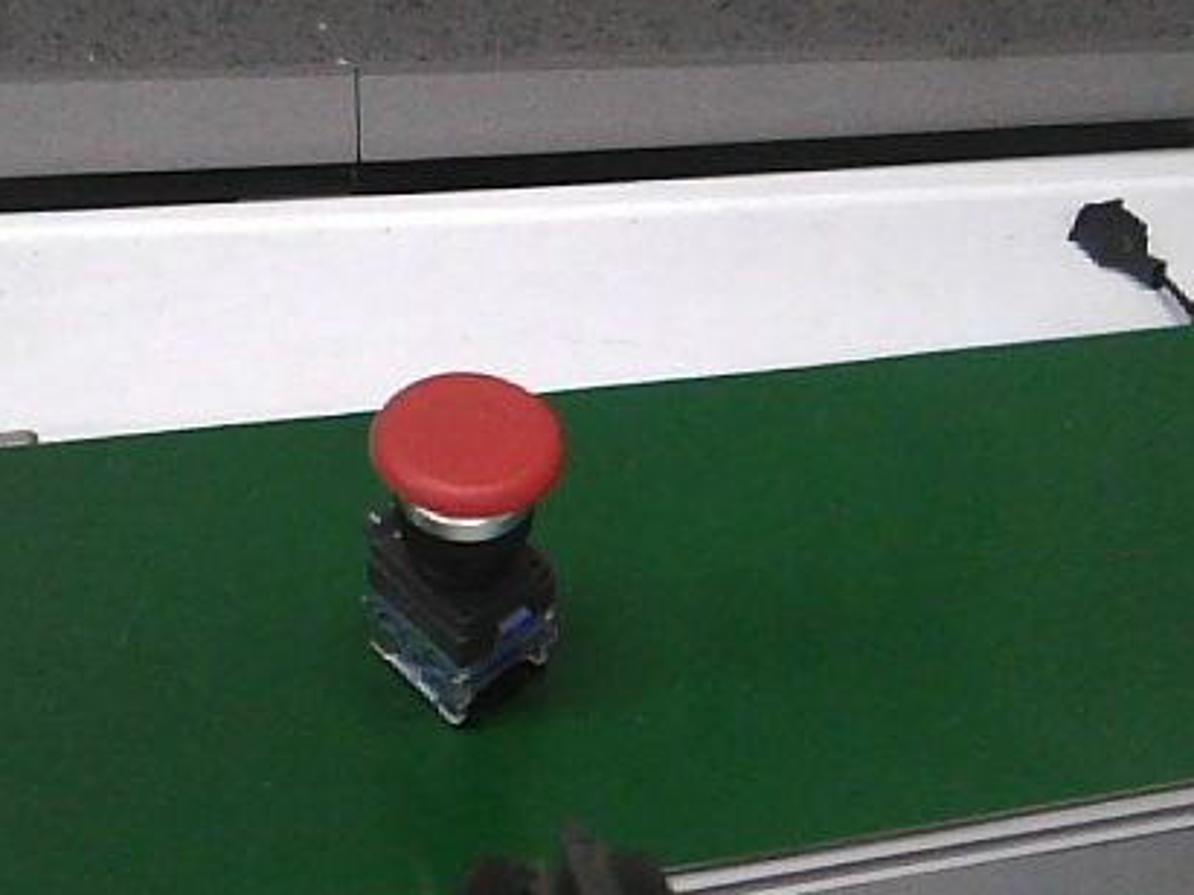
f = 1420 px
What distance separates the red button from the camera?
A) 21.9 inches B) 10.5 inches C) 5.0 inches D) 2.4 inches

B)

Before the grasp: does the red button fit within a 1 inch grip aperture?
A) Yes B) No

B)

